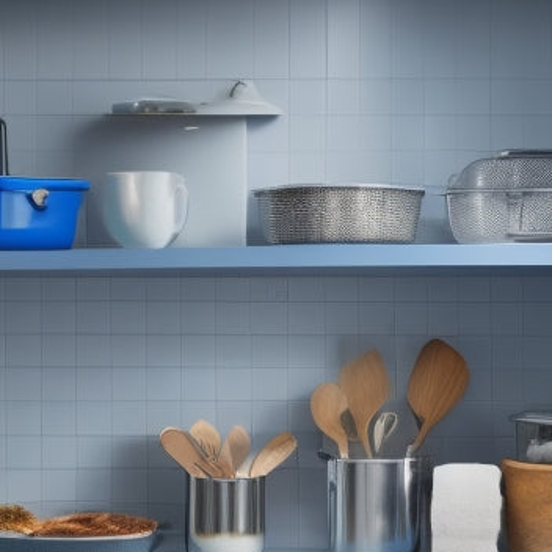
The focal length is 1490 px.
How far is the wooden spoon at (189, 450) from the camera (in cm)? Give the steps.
Edges: (165, 428), (210, 478)
True span across the line of sight: about 11.6 cm
Span in the image = sqrt((210 - 165)^2 + (478 - 428)^2) = 67 px
Distance = focal length * true span / span in the image = 1490 * 11.6 / 67 = 258.0 cm
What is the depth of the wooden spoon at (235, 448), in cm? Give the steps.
Edges: (242, 426), (229, 477)
True span across the line of sight: about 9.4 cm
Span in the image = sqrt((242 - 229)^2 + (477 - 426)^2) = 53 px
Distance = focal length * true span / span in the image = 1490 * 9.4 / 53 = 264.3 cm
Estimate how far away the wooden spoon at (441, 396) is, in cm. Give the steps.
Edges: (452, 345), (409, 456)
True span across the line of sight: about 22.1 cm
Span in the image = sqrt((452 - 409)^2 + (456 - 345)^2) = 119 px
Distance = focal length * true span / span in the image = 1490 * 22.1 / 119 = 276.7 cm
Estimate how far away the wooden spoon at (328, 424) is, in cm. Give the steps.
Edges: (331, 382), (337, 456)
True span across the line of sight: about 13.7 cm
Span in the image = sqrt((337 - 331)^2 + (456 - 382)^2) = 74 px
Distance = focal length * true span / span in the image = 1490 * 13.7 / 74 = 275.9 cm
